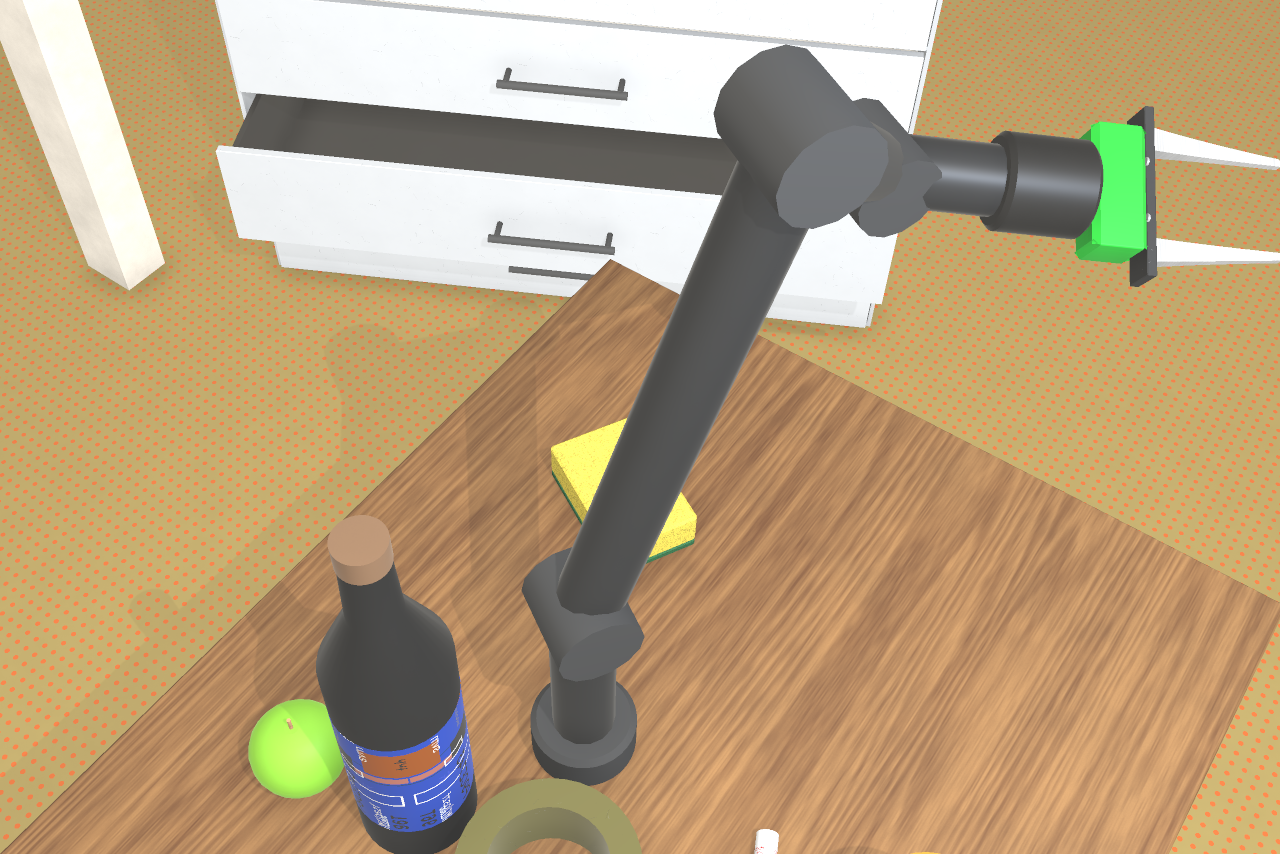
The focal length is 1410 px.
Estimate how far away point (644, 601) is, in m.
1.02
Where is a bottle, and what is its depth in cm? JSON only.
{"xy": [395, 700], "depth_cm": 74.6}
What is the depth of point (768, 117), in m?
0.58
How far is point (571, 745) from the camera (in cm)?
90.8
